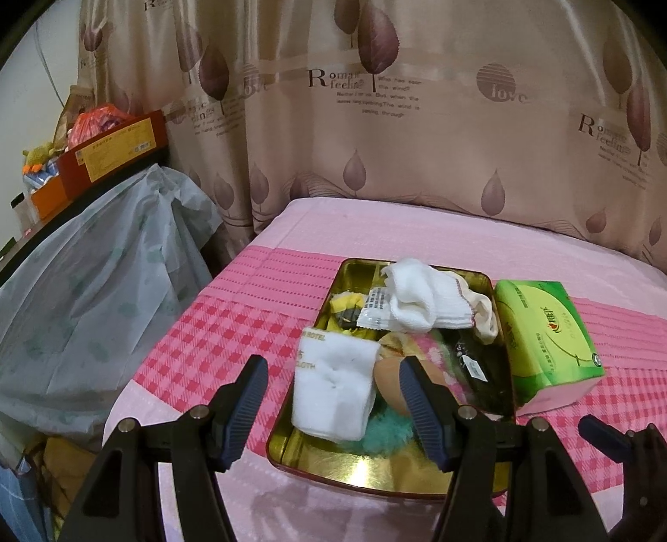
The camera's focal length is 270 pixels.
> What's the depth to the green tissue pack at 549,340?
Relative to the camera, the green tissue pack at 549,340 sits at a depth of 16.7 cm.
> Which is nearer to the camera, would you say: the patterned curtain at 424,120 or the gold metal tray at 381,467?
Of the gold metal tray at 381,467 and the patterned curtain at 424,120, the one nearer the lens is the gold metal tray.
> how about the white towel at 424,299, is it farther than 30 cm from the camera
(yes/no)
no
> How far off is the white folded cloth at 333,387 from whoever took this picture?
Judging by eye, the white folded cloth at 333,387 is 17.5 cm from the camera.
